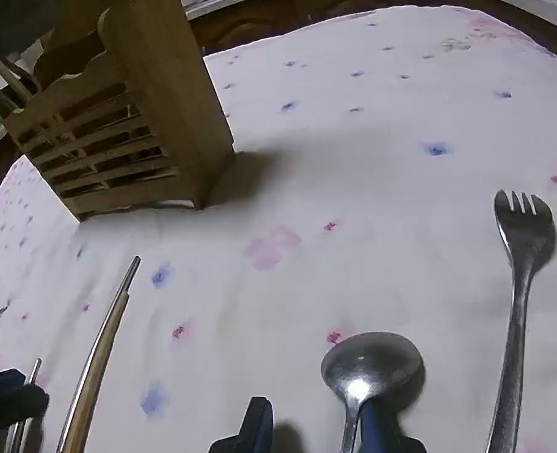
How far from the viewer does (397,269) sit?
15.2cm

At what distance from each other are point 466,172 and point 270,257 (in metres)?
0.11

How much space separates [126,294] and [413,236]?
154mm

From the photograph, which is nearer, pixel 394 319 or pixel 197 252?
pixel 394 319

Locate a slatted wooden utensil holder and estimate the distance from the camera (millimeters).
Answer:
[123, 125], 204 millimeters

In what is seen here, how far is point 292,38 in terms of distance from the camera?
45.9 cm

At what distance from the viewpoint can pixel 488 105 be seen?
228mm

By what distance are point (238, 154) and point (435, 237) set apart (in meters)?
0.16

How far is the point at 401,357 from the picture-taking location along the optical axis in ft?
0.38

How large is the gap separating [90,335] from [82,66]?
0.17m

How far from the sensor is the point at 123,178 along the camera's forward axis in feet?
0.80

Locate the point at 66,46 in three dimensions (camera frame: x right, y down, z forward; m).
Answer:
(-0.140, -0.127, 0.201)

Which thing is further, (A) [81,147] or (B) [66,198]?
(B) [66,198]

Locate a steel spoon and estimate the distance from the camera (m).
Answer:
(373,363), 0.116 m

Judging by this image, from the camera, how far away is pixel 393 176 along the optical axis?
0.649 ft

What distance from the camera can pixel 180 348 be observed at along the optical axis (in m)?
0.16

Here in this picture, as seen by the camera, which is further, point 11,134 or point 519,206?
point 11,134

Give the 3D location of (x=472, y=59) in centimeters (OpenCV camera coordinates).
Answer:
(17.0, -16.5, 29.2)

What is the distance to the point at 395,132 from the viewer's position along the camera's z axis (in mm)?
229
